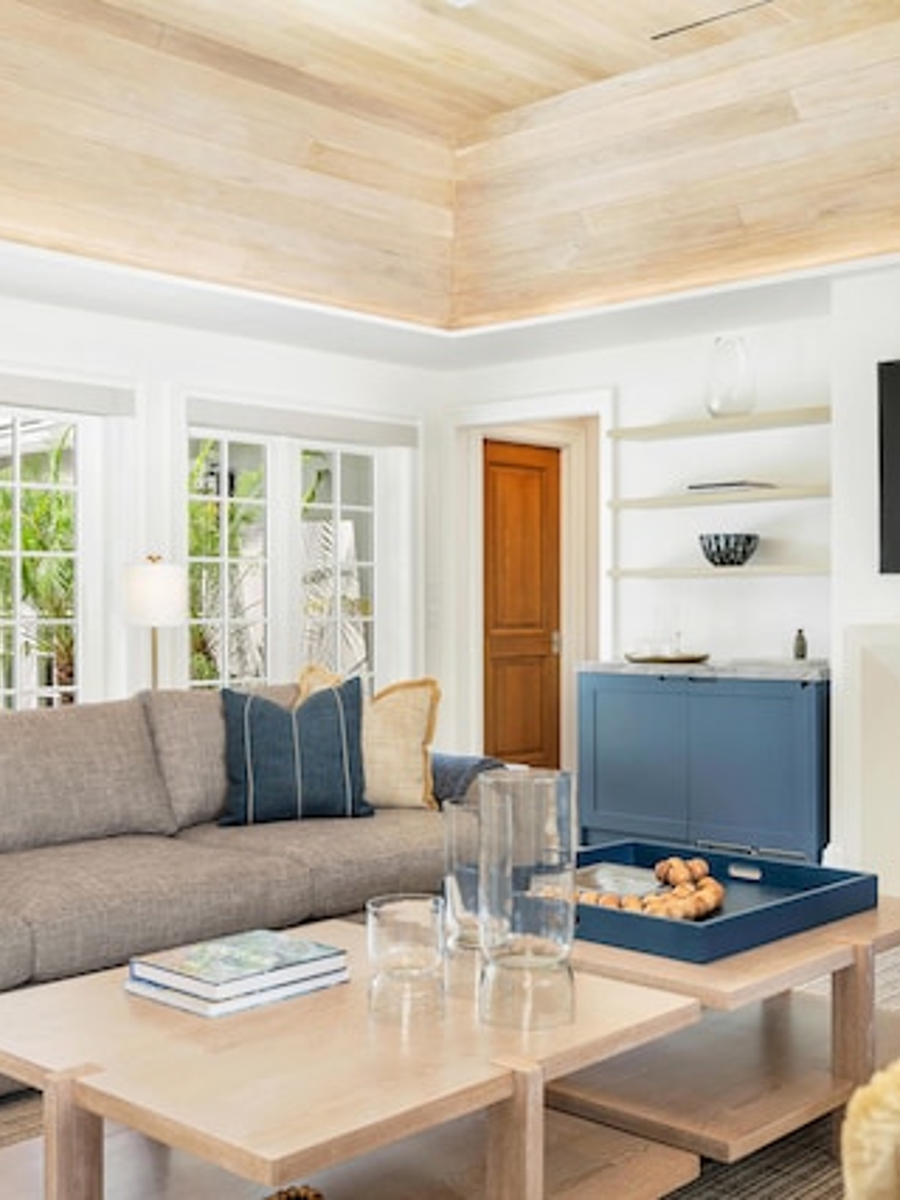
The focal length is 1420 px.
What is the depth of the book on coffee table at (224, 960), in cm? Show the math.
Edge pixels: (129, 974), (346, 953)
True size ≈ 37.8 cm
Size in the image = √((346 - 129)² + (974 - 953)²) = 218 px
Depth = focal length × true size / size in the image = 1420 × 37.8 / 218 = 246.2 cm
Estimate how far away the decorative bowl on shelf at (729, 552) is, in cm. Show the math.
Edge pixels: (699, 543), (760, 543)
True size ≈ 25.0 cm
Size in the image = 760 - 699 = 61 px
Depth = focal length × true size / size in the image = 1420 × 25.0 / 61 = 582.0 cm
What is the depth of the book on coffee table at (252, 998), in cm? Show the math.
Edge pixels: (126, 990), (348, 981)
True size ≈ 37.7 cm
Size in the image = √((348 - 126)² + (990 - 981)²) = 222 px
Depth = focal length × true size / size in the image = 1420 × 37.7 / 222 = 241.1 cm
